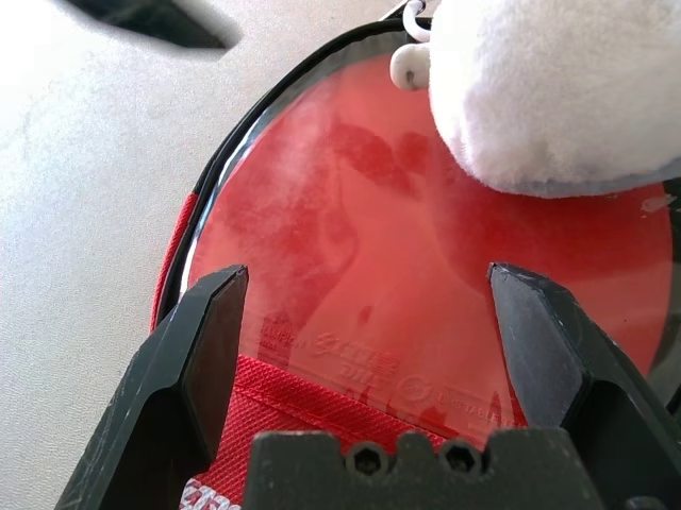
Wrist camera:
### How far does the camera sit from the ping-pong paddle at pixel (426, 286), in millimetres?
129

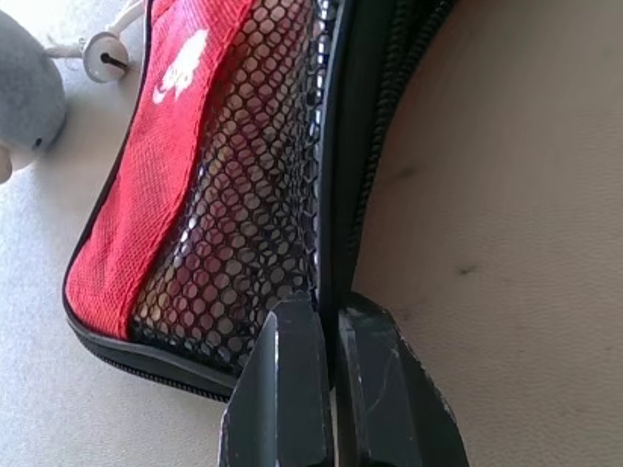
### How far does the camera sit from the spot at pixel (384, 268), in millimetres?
140

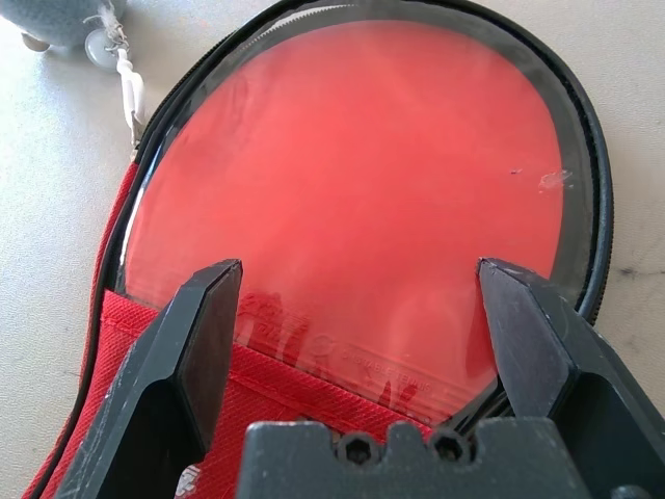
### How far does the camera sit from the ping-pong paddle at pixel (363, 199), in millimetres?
138

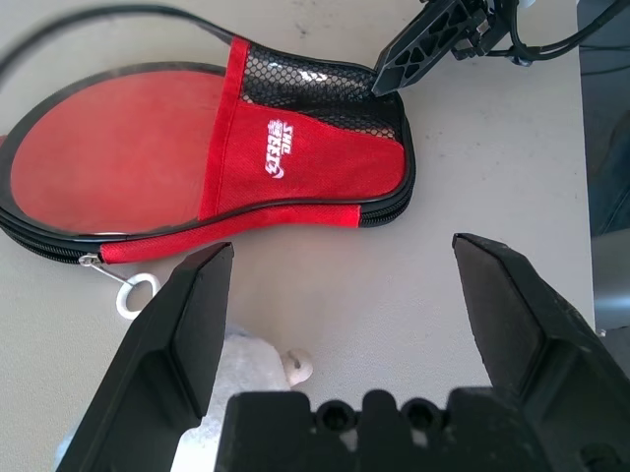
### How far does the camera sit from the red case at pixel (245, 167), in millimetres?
247

